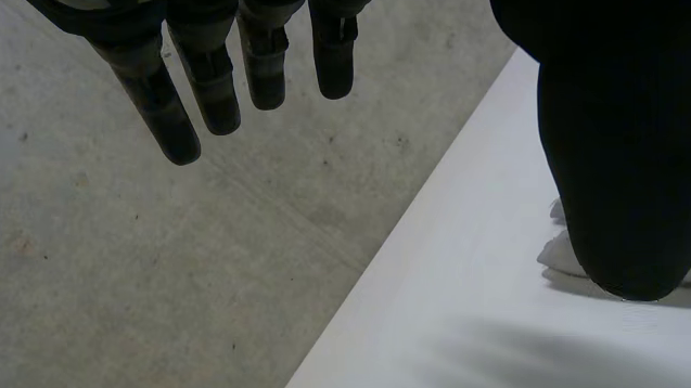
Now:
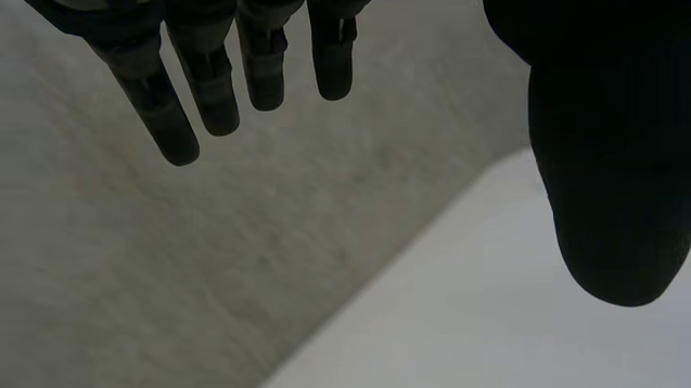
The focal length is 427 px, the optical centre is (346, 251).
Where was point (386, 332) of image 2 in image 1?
[462, 194]
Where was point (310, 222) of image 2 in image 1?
[363, 115]
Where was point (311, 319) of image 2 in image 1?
[387, 210]
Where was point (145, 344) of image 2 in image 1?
[241, 262]
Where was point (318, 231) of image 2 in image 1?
[373, 122]
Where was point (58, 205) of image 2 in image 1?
[131, 155]
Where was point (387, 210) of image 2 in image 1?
[440, 84]
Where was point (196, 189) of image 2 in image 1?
[246, 109]
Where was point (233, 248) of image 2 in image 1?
[295, 158]
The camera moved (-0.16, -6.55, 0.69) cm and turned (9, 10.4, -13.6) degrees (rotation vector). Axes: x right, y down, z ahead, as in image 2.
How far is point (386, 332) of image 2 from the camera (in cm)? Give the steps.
Same point in image 1: (462, 194)
Lens distortion: small
With the camera's turn undone = (462, 194) rotated by (-9, -10.4, 13.6) degrees = (384, 281)
Parallax in y = 281 - 332 = -51 px
Pixels from centre = 281 - 251 = 30 px
Depth = (focal length · move down - pixels from centre · move ahead) / parallax = (427 · (-6.55) - 30 · 0.69) / (-51) = (-2796.85 - 20.7) / (-51) = -2817.55 / (-51) = 55.2 cm
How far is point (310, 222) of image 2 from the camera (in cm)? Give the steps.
Same point in image 1: (363, 115)
Lens distortion: small
With the camera's turn undone = (363, 115) rotated by (-9, -10.4, 13.6) degrees = (309, 184)
Parallax in y = 184 - 222 = -38 px
Pixels from centre = 184 - 251 = -67 px
Depth = (focal length · move down - pixels from centre · move ahead) / parallax = (427 · (-6.55) - (-67) · 0.69) / (-38) = (-2796.85 - (-46.23)) / (-38) = -2750.62 / (-38) = 72.4 cm
